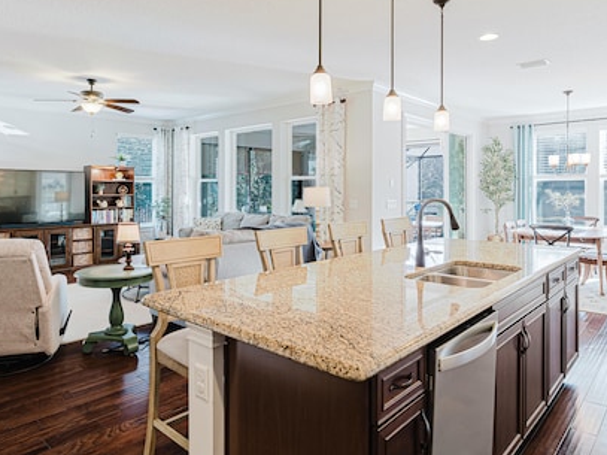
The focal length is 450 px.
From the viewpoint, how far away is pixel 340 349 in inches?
48.5

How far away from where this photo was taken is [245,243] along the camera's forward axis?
443 centimetres

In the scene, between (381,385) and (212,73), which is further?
(212,73)

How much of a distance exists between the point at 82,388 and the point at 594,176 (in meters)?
8.25

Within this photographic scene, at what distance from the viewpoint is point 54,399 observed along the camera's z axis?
9.30 feet

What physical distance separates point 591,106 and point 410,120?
318cm

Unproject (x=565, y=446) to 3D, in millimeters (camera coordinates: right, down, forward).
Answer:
(1370, 1144, 2521)

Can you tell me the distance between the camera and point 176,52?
436 cm

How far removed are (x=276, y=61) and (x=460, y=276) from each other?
313 centimetres

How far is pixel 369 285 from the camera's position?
2.06 meters

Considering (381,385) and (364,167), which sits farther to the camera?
(364,167)

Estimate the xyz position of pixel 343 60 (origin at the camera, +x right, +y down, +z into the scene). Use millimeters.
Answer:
(414, -1755, 4631)

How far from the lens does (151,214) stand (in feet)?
28.6

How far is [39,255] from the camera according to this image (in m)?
3.11

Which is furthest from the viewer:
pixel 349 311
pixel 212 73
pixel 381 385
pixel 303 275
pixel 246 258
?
pixel 212 73

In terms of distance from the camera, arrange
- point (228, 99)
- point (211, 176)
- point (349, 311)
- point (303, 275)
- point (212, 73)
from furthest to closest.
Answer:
point (211, 176)
point (228, 99)
point (212, 73)
point (303, 275)
point (349, 311)

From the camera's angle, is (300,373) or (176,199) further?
(176,199)

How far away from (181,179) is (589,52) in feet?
21.9

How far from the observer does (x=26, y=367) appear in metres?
3.29

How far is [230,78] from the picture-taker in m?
5.44

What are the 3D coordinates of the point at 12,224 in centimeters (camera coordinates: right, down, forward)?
(-452, -5, 671)

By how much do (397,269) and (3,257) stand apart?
255 cm

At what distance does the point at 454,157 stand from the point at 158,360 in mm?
7329
